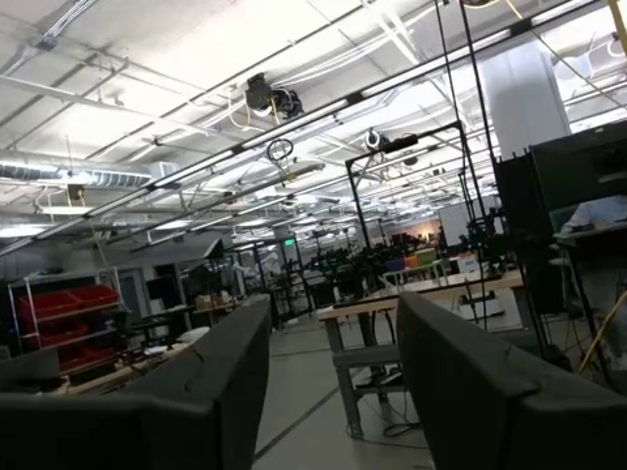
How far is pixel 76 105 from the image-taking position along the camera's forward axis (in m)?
3.509

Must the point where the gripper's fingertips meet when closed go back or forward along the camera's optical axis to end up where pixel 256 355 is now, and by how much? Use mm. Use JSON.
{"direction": "back", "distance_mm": 27}

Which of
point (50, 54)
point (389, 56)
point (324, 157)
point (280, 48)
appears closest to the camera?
point (50, 54)

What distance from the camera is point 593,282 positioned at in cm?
240.1

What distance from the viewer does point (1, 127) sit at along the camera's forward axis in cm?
352.0

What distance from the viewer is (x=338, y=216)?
5473mm

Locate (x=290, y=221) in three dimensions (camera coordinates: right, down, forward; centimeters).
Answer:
(-30.0, -17.4, 537.7)

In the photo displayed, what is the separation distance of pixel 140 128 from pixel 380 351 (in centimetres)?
318.5

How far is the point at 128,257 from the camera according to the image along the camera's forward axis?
5.079 m

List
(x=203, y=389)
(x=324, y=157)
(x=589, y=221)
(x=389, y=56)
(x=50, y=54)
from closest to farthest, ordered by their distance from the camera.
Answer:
(x=203, y=389)
(x=589, y=221)
(x=50, y=54)
(x=389, y=56)
(x=324, y=157)

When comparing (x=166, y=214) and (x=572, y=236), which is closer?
(x=572, y=236)

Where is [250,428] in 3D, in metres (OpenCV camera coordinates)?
(-0.012, 0.036, 0.079)

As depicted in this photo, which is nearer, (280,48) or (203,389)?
(203,389)

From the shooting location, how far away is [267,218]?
5.382 m

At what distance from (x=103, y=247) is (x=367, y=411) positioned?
3.761 metres

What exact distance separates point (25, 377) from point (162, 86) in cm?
246.1

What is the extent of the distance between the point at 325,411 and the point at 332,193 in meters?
2.999

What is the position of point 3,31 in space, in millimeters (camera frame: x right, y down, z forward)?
(-2004, -1312, 2596)

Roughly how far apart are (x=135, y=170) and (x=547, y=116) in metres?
4.121

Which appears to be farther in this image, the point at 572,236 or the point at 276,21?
the point at 276,21

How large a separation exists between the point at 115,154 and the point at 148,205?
2.688 feet

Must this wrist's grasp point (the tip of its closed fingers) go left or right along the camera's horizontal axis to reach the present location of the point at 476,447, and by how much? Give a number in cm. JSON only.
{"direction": "right", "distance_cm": 2.3}

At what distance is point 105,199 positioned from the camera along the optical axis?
4.957m

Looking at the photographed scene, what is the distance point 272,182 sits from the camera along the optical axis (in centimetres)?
515.6

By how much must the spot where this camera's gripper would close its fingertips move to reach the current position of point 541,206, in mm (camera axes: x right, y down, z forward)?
(1293, -179, 2377)

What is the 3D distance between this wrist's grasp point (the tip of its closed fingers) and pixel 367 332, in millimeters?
2431

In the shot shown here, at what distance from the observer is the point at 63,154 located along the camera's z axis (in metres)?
4.245
